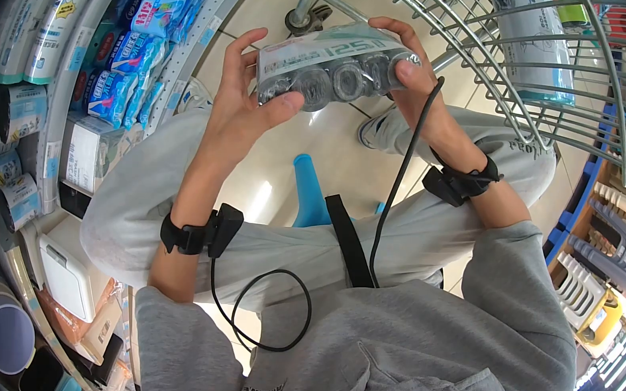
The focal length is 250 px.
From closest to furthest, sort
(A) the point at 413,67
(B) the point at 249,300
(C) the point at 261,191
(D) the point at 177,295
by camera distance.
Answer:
(A) the point at 413,67, (D) the point at 177,295, (B) the point at 249,300, (C) the point at 261,191

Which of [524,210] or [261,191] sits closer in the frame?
[524,210]

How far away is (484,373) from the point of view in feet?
0.352

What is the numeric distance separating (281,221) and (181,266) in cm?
55.7

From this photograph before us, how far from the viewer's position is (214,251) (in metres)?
0.297

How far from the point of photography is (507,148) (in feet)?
0.977

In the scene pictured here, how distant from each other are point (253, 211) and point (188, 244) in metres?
0.549

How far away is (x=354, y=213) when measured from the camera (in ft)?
2.693

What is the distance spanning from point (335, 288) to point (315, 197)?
0.259 m

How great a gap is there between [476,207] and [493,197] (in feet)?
0.155

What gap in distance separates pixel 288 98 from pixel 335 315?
0.239m

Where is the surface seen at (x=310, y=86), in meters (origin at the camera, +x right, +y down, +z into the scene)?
(-0.002, -0.085, 0.179)

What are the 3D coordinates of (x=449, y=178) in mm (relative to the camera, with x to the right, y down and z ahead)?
(187, -24, 299)

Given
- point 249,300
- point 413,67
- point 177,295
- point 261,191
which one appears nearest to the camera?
point 413,67

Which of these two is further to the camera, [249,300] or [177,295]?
[249,300]

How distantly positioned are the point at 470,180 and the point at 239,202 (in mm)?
672

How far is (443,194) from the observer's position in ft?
1.036

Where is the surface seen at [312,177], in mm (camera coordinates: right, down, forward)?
(-2, -47, 652)

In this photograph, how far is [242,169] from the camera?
0.738 metres

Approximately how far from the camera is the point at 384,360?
188 mm

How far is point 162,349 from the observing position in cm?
17.3

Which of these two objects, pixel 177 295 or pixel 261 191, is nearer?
pixel 177 295

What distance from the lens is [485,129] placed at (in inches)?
13.77
